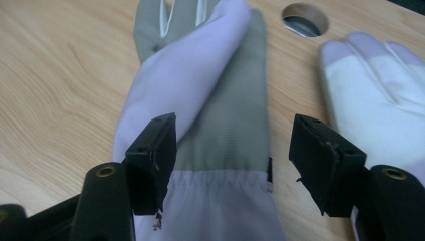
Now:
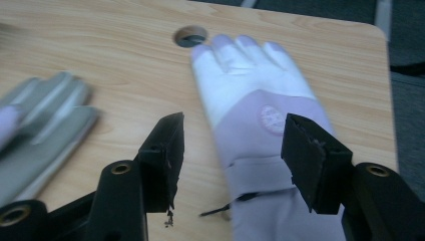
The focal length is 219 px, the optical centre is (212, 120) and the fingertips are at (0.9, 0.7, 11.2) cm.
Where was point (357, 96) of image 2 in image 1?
out of view
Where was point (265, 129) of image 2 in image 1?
out of view
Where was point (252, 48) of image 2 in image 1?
[420, 71]
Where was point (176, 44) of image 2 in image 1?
[285, 26]
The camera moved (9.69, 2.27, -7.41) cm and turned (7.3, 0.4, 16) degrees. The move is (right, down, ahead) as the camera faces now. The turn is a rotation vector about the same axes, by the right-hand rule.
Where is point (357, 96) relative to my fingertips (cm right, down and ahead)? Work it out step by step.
In image 1: out of view, so can't triangulate
Estimated depth ≈ 23.6 cm
Right of the camera ≈ 15.8 cm
Down from the camera ≈ -2.5 cm
Offset = (right, down, depth) − fingertips = (15.8, -2.5, 23.6) − (0.9, 0.7, 11.2) = (14.9, -3.2, 12.4) cm
Between the fingers? no
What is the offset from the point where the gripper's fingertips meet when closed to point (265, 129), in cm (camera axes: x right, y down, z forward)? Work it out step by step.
In image 1: out of view, so can't triangulate
Estimated depth ≈ 18.2 cm
Right of the camera = (x − centre x) × depth / focal length = (265 − 212) × 18.2 / 219 = 4.4 cm
Down from the camera = (y − centre y) × depth / focal length = (129 − 120) × 18.2 / 219 = 0.7 cm
Offset = (right, down, depth) − fingertips = (4.4, 0.7, 18.2) − (0.9, 0.7, 11.2) = (3.5, 0.0, 7.0) cm
Between the fingers? no
